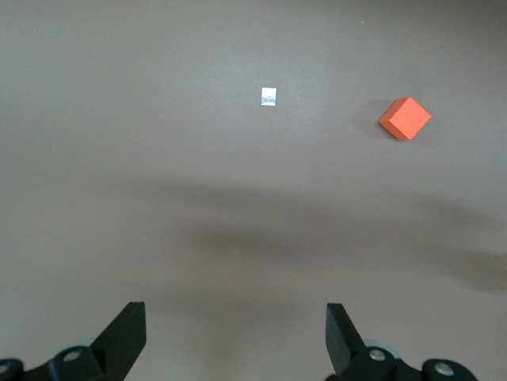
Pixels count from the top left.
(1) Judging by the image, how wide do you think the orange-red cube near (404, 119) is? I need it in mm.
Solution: The orange-red cube near (404, 119): about 62 millimetres.
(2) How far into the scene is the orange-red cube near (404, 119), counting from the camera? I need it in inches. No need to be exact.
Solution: 19 inches, roughly.
